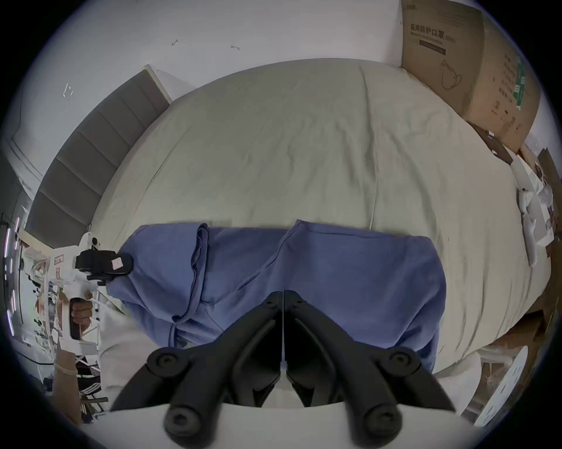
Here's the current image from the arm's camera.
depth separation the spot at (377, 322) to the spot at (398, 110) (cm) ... 13.9
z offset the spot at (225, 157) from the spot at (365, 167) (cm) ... 7.3
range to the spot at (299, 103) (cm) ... 32.9
